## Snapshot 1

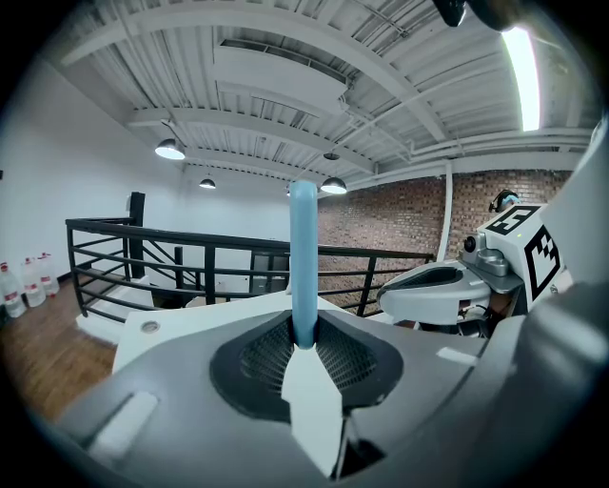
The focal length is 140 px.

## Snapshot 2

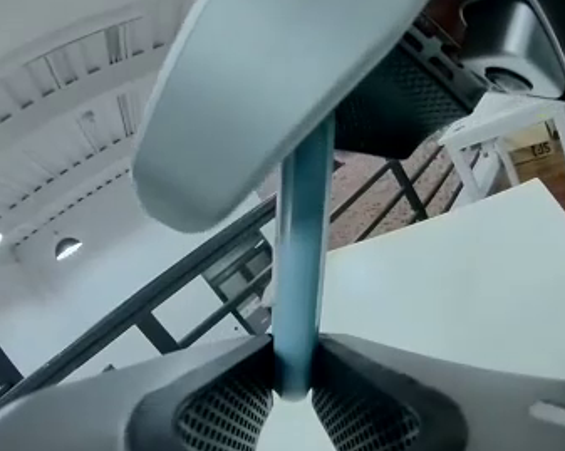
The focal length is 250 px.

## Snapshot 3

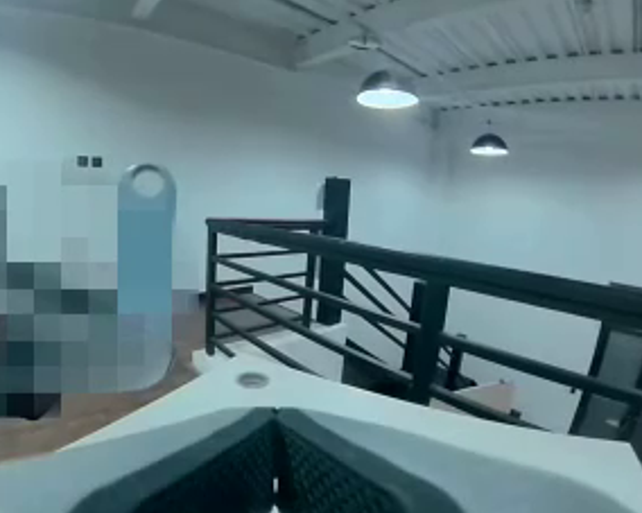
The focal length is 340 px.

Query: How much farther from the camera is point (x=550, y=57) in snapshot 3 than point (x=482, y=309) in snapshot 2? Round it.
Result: 10 ft
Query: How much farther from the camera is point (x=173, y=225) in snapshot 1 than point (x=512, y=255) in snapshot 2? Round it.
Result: 12 ft
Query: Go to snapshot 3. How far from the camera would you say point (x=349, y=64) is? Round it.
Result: Approximately 14 ft
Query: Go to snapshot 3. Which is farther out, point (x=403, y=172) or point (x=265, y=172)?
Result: Point (x=403, y=172)
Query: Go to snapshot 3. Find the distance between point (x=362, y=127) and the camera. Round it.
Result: Approximately 15 ft
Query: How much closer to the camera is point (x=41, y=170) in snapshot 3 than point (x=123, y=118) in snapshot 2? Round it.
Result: 4 ft
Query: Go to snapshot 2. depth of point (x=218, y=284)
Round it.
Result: Approximately 20 ft
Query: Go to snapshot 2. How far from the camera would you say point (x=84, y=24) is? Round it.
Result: Approximately 4 ft
